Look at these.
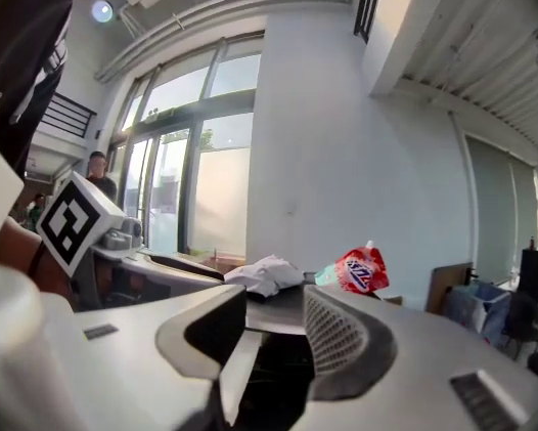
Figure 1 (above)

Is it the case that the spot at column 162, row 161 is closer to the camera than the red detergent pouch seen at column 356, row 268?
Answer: no
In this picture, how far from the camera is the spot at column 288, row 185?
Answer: ~126 centimetres
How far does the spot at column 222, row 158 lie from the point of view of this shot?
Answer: ~178 centimetres
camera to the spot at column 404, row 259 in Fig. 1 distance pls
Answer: ~103 centimetres
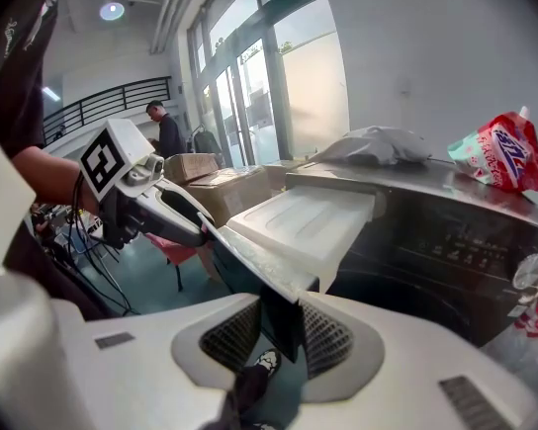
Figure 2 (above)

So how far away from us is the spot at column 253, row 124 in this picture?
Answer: ~203 centimetres
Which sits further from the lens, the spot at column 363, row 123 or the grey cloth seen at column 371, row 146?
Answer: the spot at column 363, row 123
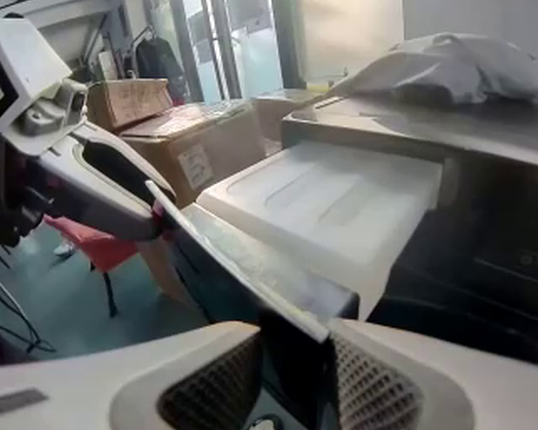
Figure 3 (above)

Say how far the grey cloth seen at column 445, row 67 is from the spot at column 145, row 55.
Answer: ~299 centimetres
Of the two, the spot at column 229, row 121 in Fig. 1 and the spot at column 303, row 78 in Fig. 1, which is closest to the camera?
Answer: the spot at column 303, row 78 in Fig. 1
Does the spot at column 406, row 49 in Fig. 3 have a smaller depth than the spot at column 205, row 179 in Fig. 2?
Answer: yes
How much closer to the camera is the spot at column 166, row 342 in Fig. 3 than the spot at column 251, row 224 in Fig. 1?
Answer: 122 centimetres
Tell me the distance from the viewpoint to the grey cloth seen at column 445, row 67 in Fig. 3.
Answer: ~25 centimetres
